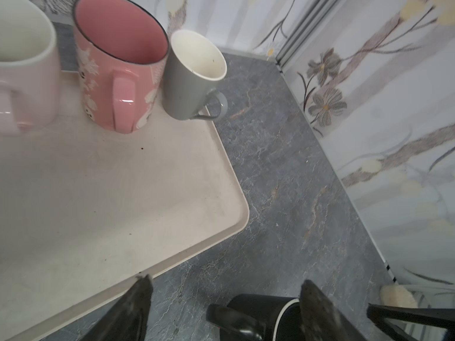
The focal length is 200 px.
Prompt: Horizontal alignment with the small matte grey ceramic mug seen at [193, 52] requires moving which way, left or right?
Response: Left.

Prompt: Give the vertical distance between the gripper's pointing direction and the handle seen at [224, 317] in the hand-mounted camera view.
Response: 11.1 centimeters down.

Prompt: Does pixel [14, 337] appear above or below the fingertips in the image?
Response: Below.

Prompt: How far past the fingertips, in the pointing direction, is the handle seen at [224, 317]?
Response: 5.0 centimeters.

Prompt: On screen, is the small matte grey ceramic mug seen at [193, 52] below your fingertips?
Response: No.

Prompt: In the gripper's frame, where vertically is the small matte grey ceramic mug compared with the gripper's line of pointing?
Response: 10.8 centimeters up.

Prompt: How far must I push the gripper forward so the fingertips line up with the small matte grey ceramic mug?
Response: 26.8 centimeters.

